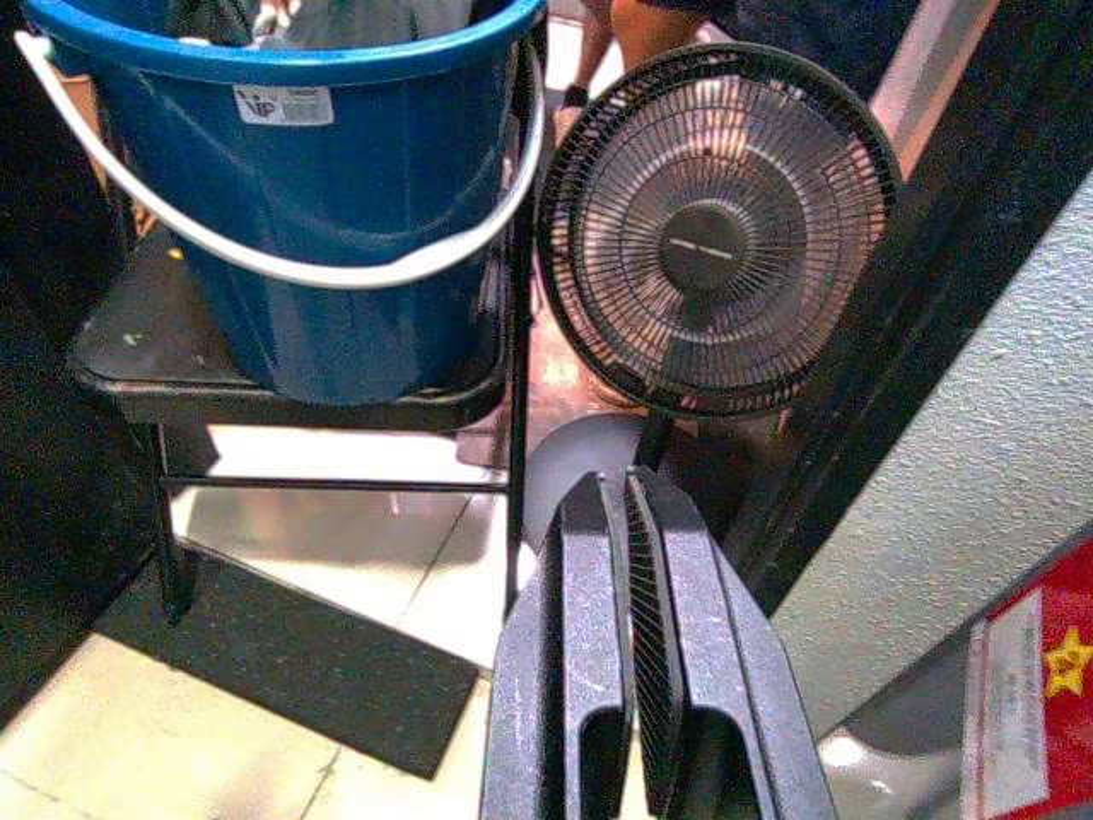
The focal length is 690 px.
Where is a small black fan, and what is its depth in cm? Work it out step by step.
Location: (719, 195)
Edge pixels: (620, 390), (787, 56)
Size in pixels = √((787 − 620)² + (390 − 56)²) = 373 px
Real size ≈ 32.4 cm
Depth = focal length × real size ÷ size in pixels = 690 × 32.4 ÷ 373 = 59.9 cm
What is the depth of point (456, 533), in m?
0.924
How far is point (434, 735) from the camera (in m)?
0.764
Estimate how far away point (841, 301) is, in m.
0.594
